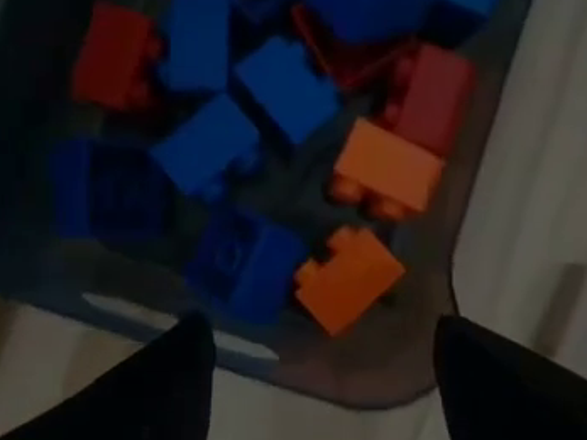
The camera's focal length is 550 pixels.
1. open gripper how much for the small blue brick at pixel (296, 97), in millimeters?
19 millimeters
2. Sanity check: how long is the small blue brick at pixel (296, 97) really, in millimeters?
31 millimeters
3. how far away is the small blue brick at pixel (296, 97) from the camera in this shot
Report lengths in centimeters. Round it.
17 centimeters
